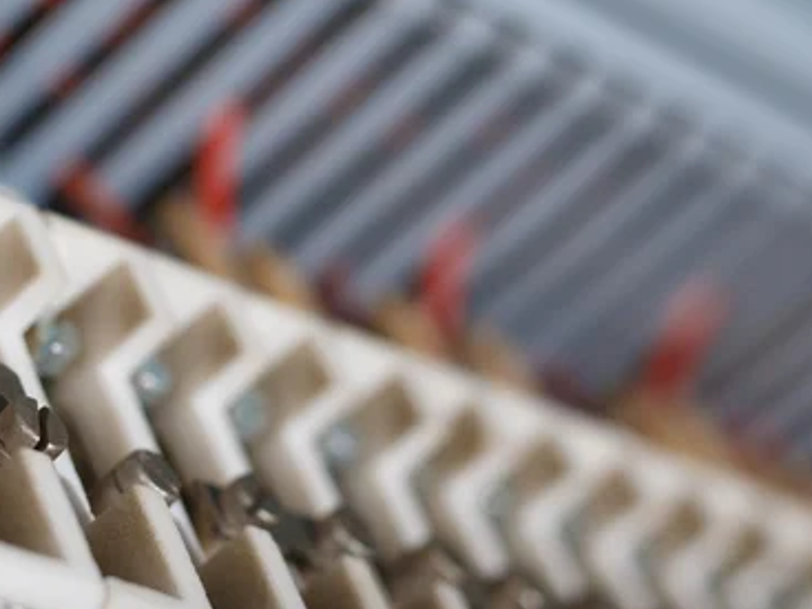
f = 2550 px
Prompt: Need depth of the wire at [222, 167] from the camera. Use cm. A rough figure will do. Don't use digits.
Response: twenty-three centimetres

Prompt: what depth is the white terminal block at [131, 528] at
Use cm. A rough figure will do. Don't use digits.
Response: seventeen centimetres

